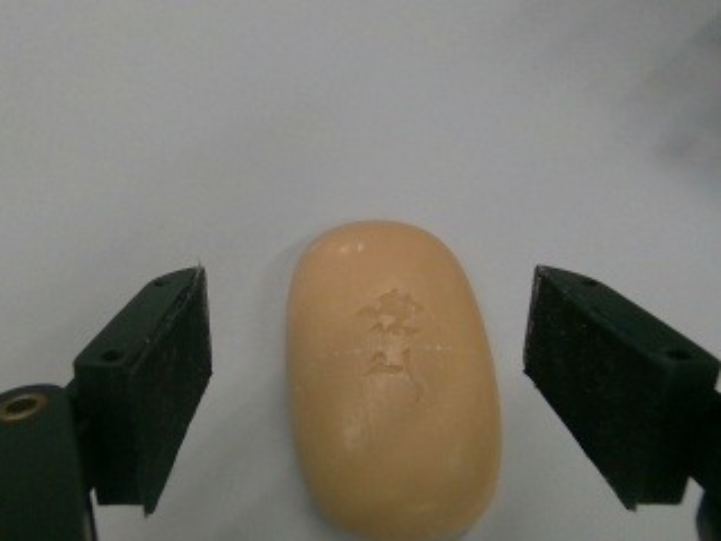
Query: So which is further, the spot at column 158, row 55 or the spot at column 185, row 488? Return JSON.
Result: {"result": "spot at column 158, row 55"}
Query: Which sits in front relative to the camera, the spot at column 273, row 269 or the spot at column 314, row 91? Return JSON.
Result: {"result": "spot at column 273, row 269"}
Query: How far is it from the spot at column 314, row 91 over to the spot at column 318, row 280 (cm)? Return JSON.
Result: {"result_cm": 10.5}
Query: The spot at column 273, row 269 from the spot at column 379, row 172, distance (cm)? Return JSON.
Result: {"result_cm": 5.9}
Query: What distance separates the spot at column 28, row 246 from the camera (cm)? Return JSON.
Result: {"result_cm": 15.9}
